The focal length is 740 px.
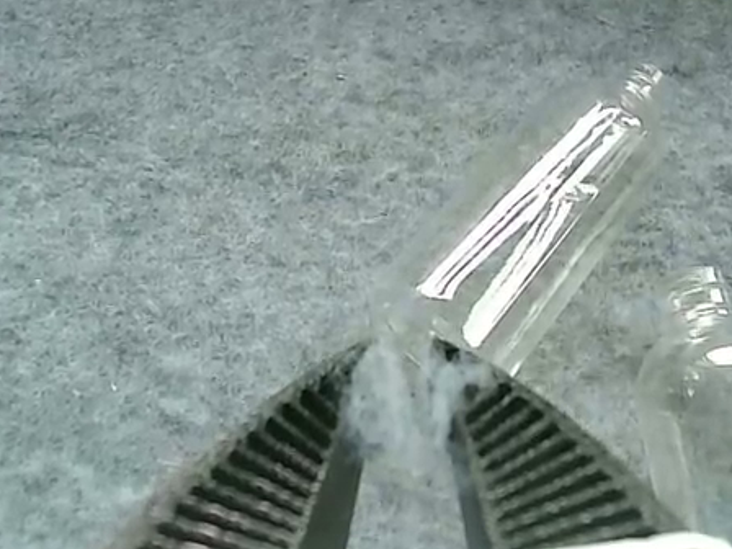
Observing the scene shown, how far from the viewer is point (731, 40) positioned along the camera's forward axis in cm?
25.5

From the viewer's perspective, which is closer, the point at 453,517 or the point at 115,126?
the point at 453,517

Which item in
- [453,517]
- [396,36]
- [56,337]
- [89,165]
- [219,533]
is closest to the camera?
[219,533]

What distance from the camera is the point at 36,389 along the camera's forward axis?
0.663 feet

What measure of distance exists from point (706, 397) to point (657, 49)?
12.7cm

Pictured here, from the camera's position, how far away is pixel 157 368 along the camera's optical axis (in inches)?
8.01

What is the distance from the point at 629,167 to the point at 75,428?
0.584 ft

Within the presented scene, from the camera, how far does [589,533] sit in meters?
0.083

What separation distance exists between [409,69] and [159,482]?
150mm

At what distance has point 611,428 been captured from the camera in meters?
0.194

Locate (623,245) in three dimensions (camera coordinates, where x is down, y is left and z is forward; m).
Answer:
(-0.009, -0.078, 0.218)

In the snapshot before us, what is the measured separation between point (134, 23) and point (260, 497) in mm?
211

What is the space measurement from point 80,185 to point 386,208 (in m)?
0.092

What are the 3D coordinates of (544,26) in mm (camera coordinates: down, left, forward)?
(-89, -64, 257)

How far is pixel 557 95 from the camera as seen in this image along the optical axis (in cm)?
24.3

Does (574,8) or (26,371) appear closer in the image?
(26,371)

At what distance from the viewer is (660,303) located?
0.688 ft

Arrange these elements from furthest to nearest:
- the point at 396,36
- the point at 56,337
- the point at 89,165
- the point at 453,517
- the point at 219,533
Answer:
the point at 396,36, the point at 89,165, the point at 56,337, the point at 453,517, the point at 219,533

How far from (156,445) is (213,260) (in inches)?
2.10

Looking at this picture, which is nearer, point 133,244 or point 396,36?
point 133,244

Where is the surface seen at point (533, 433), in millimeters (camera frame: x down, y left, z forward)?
(22, -23, 101)

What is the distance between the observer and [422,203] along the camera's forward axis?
0.738ft

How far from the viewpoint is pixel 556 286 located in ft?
0.696
